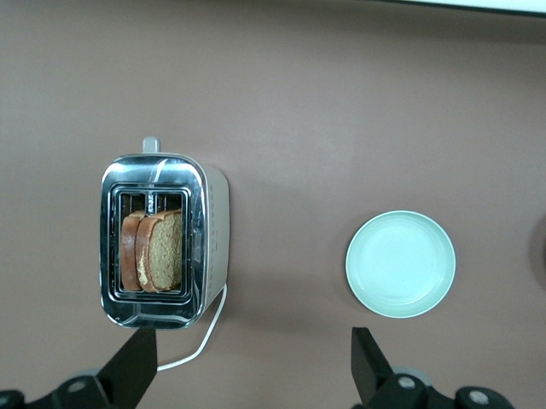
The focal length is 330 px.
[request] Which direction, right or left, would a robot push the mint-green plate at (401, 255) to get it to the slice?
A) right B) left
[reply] B) left
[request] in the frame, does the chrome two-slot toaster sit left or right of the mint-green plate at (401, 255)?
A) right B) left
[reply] B) left
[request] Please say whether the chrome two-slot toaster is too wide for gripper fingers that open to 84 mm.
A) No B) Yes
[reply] B) Yes
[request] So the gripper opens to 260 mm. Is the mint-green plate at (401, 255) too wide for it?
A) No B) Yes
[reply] A) No
